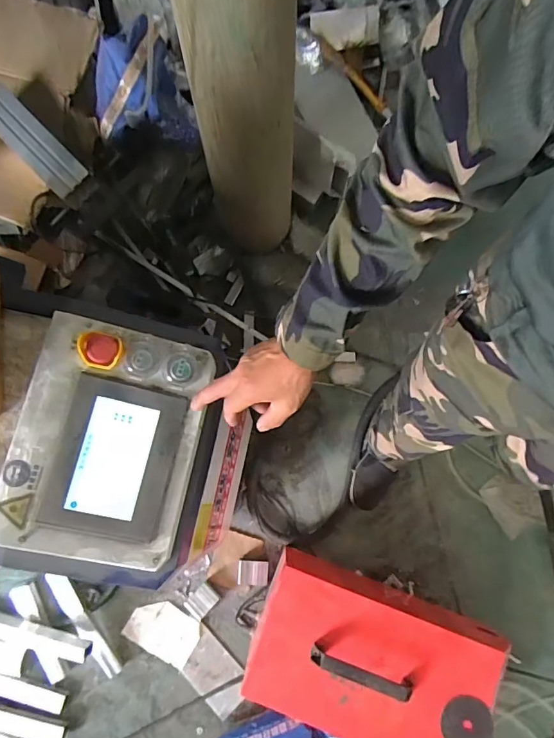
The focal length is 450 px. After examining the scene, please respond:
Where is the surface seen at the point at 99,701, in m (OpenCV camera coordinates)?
(-0.448, 0.841, 1.088)

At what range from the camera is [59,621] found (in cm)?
109.6

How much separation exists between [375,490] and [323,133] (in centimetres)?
104.0

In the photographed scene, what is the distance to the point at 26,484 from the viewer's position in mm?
577

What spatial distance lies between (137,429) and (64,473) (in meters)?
0.108

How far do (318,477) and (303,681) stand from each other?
1.744 feet

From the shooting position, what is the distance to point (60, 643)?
1.020 meters

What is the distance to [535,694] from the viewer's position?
1.083 metres

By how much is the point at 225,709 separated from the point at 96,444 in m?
0.906

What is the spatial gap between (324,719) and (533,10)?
97.2 cm

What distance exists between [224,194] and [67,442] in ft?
2.541

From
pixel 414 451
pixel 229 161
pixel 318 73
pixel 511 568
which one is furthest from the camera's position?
pixel 318 73

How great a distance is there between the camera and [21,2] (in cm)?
121.9

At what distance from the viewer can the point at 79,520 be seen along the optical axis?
1.897ft

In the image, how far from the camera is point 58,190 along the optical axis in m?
1.181

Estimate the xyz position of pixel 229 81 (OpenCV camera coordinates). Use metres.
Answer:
(-0.084, -0.510, 0.849)

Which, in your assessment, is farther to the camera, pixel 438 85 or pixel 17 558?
pixel 17 558

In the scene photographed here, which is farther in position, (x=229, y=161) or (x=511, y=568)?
(x=511, y=568)

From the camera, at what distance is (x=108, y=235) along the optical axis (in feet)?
4.607

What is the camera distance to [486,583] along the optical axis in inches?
45.68

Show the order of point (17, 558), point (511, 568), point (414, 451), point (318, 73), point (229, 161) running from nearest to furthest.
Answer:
point (17, 558)
point (414, 451)
point (229, 161)
point (511, 568)
point (318, 73)

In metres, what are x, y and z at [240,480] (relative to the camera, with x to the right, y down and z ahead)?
(-0.103, 0.315, 1.250)
